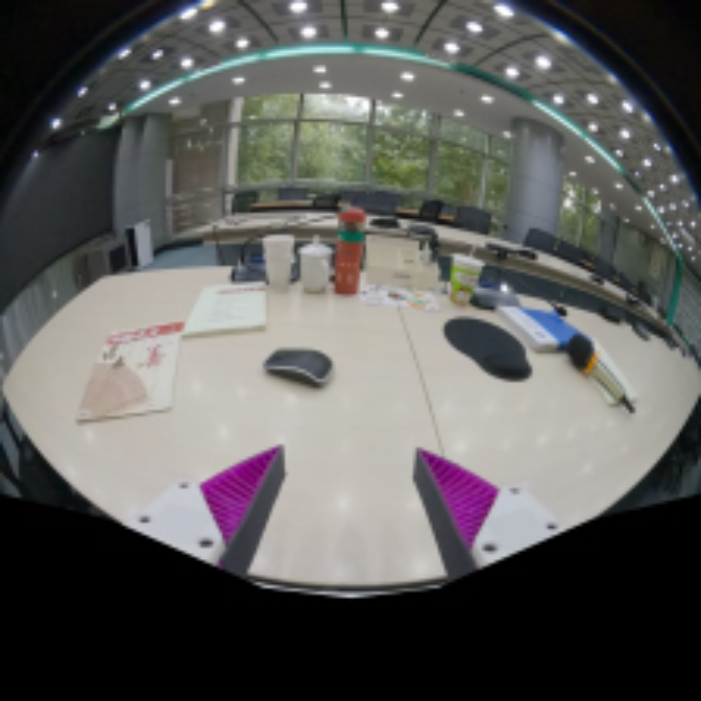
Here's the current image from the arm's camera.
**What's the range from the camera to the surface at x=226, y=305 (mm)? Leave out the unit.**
592

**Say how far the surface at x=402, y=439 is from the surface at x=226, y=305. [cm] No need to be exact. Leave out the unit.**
49

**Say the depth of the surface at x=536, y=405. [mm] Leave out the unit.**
399

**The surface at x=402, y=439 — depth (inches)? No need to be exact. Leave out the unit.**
13

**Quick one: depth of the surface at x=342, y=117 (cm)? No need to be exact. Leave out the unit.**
377

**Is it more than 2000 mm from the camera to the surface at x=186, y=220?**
Yes.

